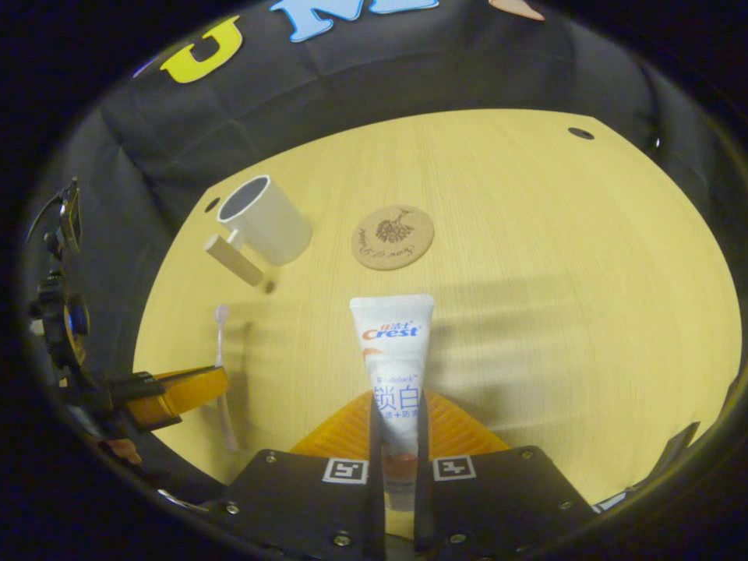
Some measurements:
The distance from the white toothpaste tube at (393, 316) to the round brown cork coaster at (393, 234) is 17 centimeters.
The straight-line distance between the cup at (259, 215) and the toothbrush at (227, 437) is 27 centimeters.
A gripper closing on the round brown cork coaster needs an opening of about 10 centimeters.
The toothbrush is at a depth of 17 centimeters.
